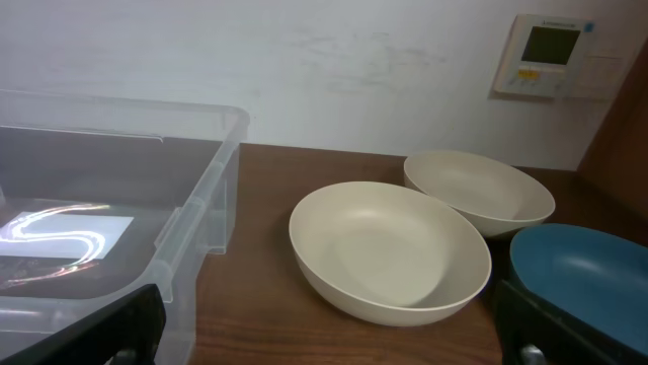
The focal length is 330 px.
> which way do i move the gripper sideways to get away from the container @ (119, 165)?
Right
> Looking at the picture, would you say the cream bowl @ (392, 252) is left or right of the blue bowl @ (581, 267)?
Left
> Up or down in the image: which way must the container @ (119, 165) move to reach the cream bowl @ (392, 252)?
Down
